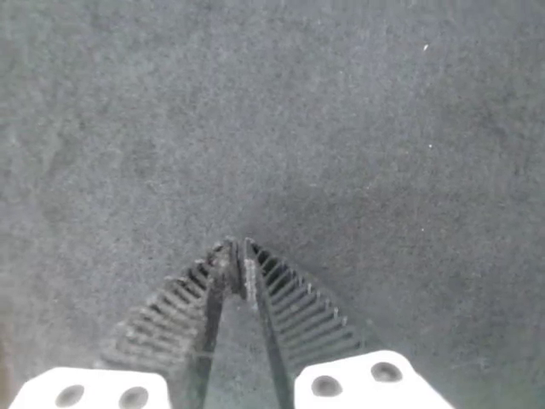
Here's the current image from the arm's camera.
Estimate the true distance between point column 391, row 273 and point column 99, row 311. No need to be exact. Reply in plain English.
Answer: About 4 in, straight-line.
Range to point column 65, row 233? No need to be exact. Reply in plain English.
Answer: Maybe 5 in.
Measure the straight-line distance from point column 209, row 148 to point column 226, row 365. No need to be exact. Reply in plain English.
Answer: They're about 3 in apart.
